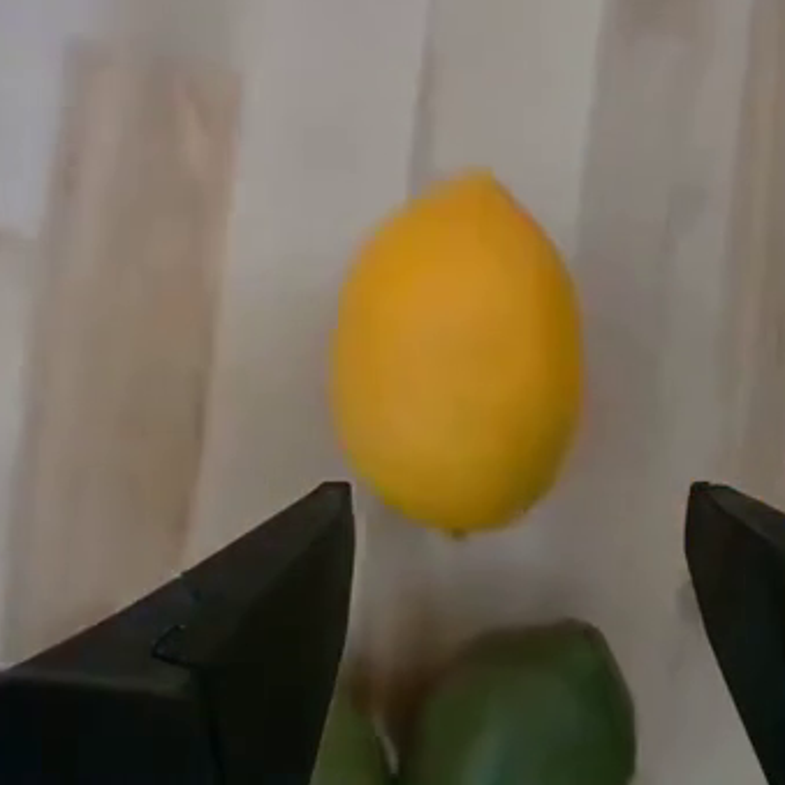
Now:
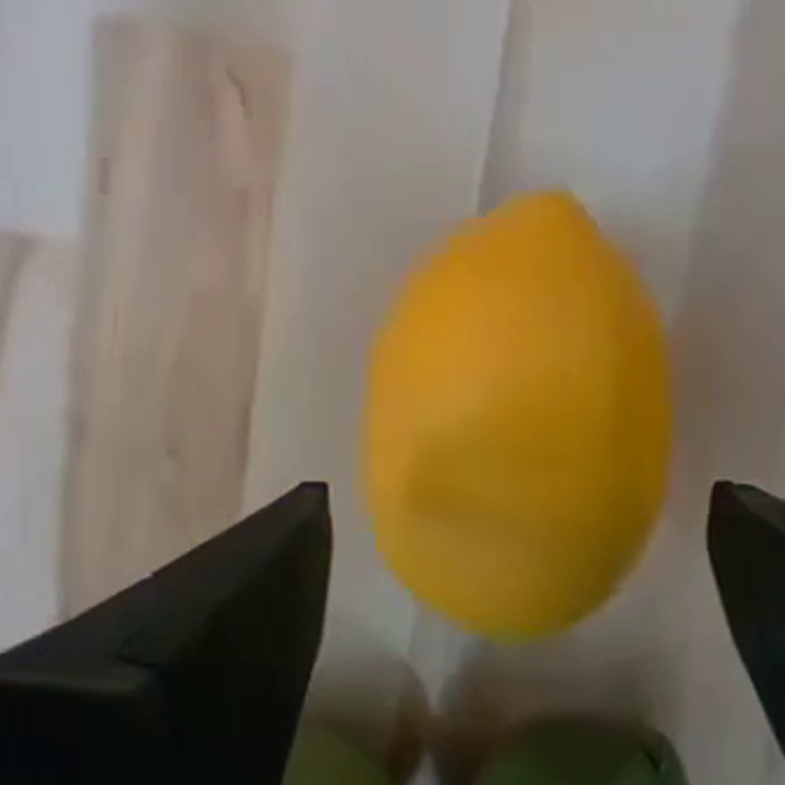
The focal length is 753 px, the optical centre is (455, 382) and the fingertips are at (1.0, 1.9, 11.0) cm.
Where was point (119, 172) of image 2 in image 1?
[82, 175]
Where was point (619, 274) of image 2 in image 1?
[538, 240]
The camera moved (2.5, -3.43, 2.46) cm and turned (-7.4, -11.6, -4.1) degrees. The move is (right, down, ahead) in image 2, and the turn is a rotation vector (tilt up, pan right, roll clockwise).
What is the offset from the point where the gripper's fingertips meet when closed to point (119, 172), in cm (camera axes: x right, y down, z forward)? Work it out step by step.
Same point in image 1: (82, 175)
Lens distortion: small
With the camera's turn undone = (82, 175) rotated by (7.4, 11.6, 4.1) degrees = (263, 65)
Disparity in x = 263 − 119 = 144 px
Pixels from centre = 263 − 455 = -192 px
Depth = (focal length × move right − pixels from centre × move ahead) ÷ disparity = (753 × 2.5 − (-192) × 2.46) ÷ 144 = (1882.5 − (-472.32)) ÷ 144 = 2354.82 ÷ 144 = 16.4 cm
Right of the camera = (x − centre x) × depth ÷ focal length = (119 − 455) × 16.4 ÷ 753 = -7.3 cm
Down from the camera = (y − centre y) × depth ÷ focal length = (172 − 382) × 16.4 ÷ 753 = -4.6 cm
Offset = (right, down, depth) − fingertips = (-7.3, -4.6, 16.4) − (1.0, 1.9, 11.0) = (-8.3, -6.5, 5.4) cm
Between the fingers? no
